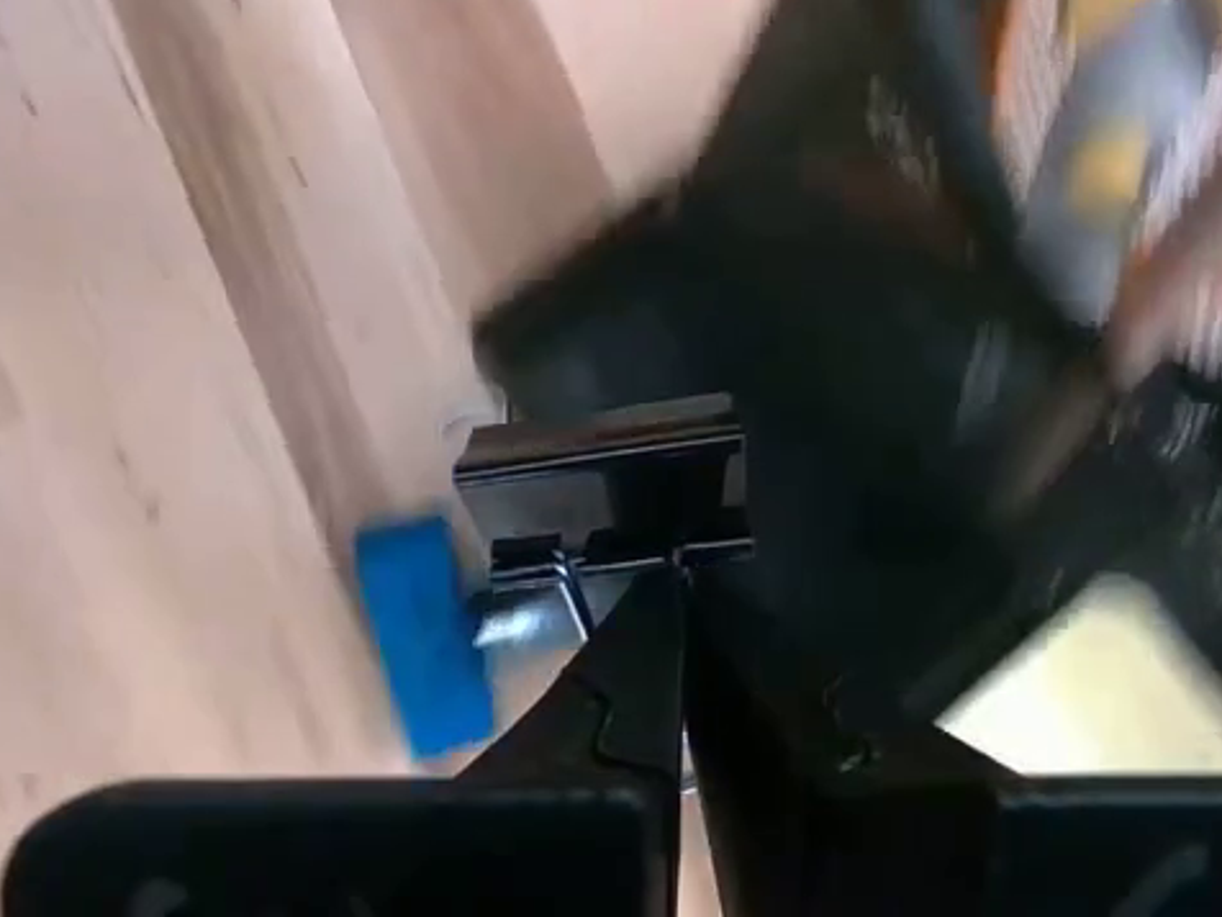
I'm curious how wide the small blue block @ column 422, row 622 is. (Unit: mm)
The true width of the small blue block @ column 422, row 622 is 20 mm.
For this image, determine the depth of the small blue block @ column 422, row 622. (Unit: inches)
The small blue block @ column 422, row 622 lies at roughly 6.8 in from the camera.
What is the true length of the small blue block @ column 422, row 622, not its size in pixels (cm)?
The maximum extent of the small blue block @ column 422, row 622 is roughly 4.8 cm.
